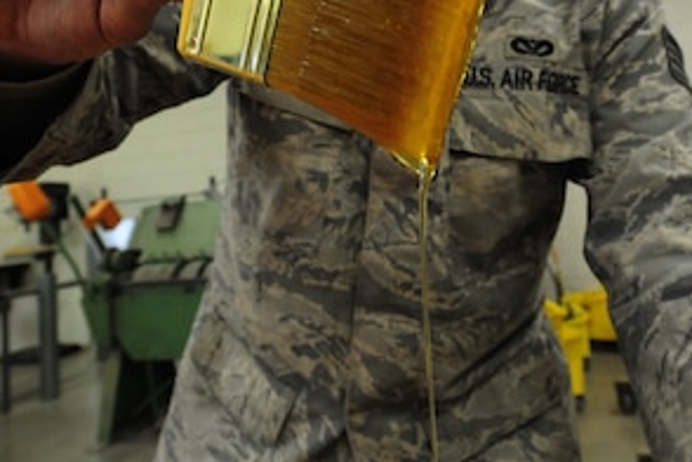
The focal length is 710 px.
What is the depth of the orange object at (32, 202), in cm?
377.3
